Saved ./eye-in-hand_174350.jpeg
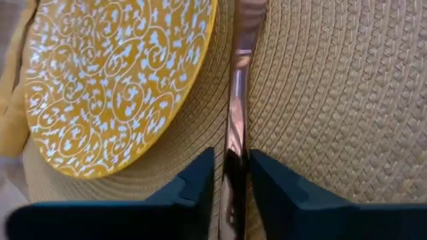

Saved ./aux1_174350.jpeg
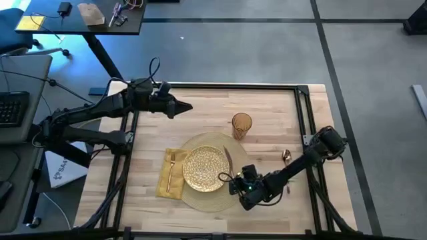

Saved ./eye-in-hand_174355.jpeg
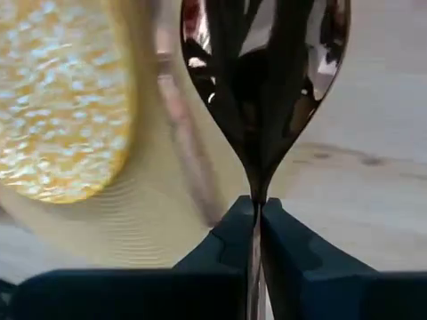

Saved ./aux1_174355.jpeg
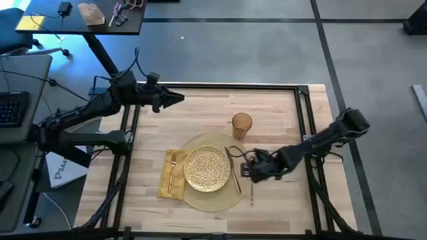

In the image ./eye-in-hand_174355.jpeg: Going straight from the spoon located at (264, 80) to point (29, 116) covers 22.9 centimeters.
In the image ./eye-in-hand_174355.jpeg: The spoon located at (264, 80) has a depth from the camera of 8.6 centimeters.
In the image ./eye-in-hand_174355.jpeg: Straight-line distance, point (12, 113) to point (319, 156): 24.9 centimeters.
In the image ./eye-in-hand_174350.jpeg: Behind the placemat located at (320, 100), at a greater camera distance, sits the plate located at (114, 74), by 6.4 centimeters.
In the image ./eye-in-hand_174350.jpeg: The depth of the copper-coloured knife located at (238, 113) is 10.5 centimeters.
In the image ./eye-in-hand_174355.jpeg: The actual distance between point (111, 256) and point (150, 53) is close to 19.4 centimeters.
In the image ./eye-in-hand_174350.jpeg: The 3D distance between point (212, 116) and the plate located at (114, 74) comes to 8.9 centimeters.
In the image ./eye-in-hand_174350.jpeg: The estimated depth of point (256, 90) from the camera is 10.9 centimeters.
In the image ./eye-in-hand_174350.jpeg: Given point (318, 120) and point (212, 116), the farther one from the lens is point (212, 116).
